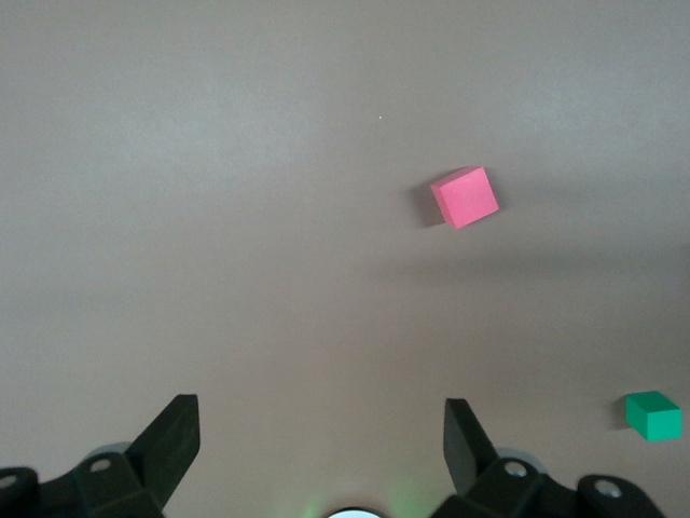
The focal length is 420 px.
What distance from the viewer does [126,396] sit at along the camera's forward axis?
65.9cm

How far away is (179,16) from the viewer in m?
0.531

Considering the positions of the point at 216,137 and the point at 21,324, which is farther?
the point at 21,324

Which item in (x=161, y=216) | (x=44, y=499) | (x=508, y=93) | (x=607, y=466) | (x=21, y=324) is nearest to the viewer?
(x=44, y=499)

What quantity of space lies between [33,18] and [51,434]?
24.15 inches

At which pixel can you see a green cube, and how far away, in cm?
[654, 414], 60.8 cm

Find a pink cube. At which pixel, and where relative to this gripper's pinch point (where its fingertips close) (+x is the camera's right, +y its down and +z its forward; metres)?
(466, 196), offset (0.158, -0.146, 0.360)

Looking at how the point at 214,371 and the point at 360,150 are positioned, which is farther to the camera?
the point at 214,371

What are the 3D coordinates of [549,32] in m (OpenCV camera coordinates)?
(0.259, -0.297, 0.533)

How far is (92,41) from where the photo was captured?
539 mm

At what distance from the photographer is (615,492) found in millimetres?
94

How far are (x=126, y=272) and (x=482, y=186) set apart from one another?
514 mm

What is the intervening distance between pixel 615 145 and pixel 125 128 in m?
0.667

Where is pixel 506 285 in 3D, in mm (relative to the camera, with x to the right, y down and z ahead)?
(232, 32, 613)

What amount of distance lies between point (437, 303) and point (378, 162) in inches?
8.75

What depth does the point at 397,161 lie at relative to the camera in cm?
57.2

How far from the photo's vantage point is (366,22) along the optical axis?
0.532m

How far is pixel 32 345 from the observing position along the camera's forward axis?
0.639 m

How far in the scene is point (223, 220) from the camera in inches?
23.33
